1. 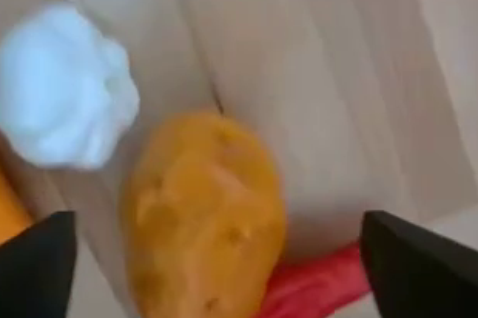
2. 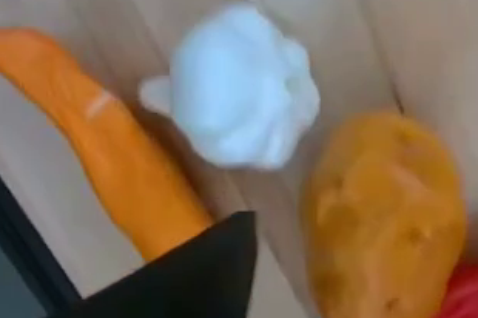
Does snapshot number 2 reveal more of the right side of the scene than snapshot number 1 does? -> no
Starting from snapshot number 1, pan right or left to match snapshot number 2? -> left
